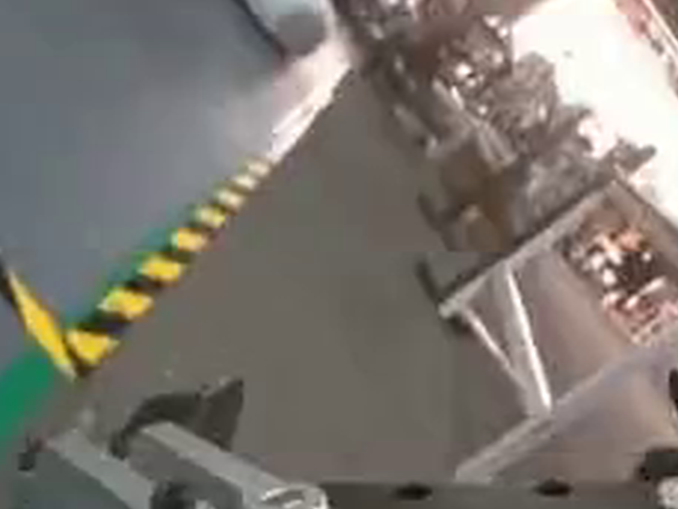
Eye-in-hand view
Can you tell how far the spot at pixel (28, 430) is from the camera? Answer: Approximately 106.7 cm.
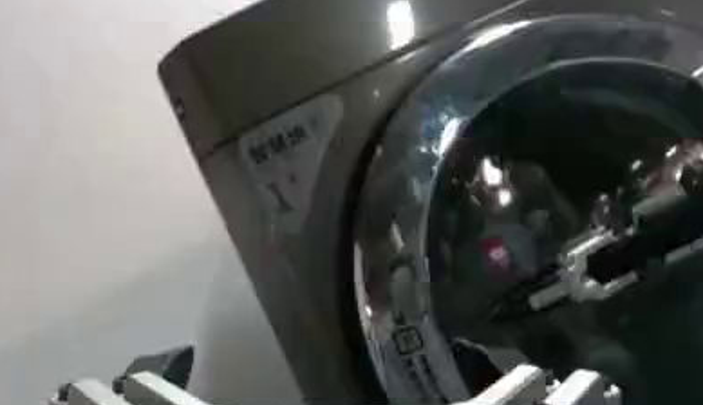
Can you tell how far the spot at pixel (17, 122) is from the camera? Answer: Approximately 121.7 cm.
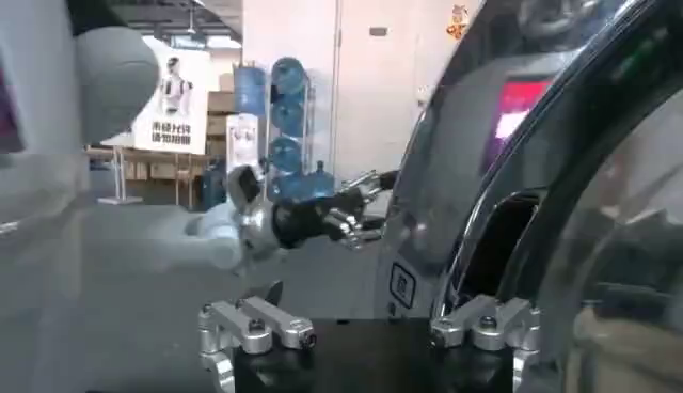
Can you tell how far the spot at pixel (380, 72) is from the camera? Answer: Approximately 329.7 cm.
